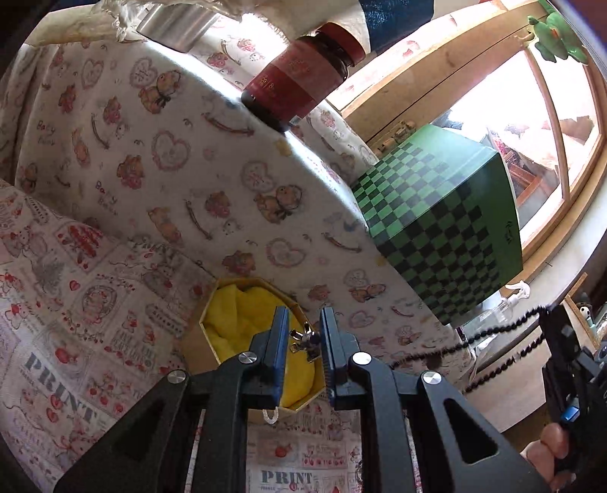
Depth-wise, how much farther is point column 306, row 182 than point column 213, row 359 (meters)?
0.043 m
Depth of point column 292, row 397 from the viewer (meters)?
0.155 m
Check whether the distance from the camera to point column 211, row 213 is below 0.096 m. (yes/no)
no
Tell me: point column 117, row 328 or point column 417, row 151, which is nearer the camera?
point column 117, row 328
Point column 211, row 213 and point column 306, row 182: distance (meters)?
0.082 m
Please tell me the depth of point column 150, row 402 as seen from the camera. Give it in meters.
0.047 m
